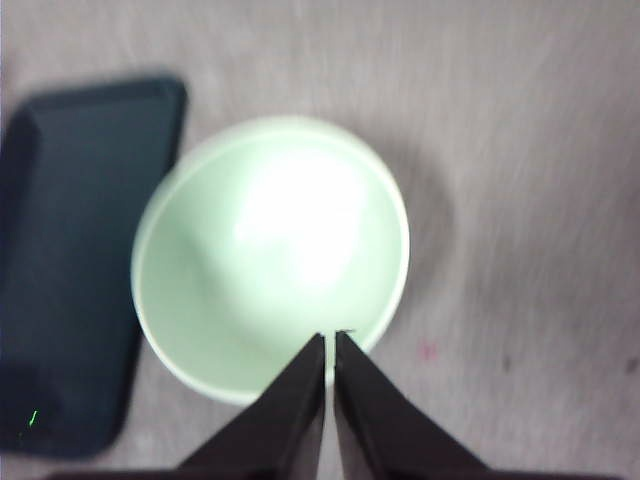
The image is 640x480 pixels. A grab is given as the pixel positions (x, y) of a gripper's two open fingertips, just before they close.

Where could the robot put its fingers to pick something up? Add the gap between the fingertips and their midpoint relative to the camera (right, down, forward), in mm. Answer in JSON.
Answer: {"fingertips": [[328, 207], [375, 155]], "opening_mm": 41, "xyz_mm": [13, -33, 260]}

